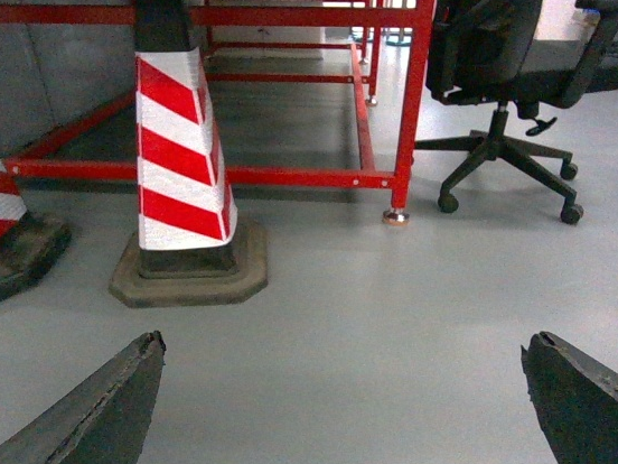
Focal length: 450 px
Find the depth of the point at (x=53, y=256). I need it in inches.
44.9 in
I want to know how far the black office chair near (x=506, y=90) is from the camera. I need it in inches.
48.9 in
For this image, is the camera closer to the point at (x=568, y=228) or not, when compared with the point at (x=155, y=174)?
No
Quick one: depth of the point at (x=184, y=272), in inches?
41.0 in
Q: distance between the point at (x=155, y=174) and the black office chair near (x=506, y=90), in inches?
37.3 in
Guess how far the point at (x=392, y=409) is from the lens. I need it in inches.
31.1 in
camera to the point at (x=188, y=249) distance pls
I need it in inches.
40.2 in
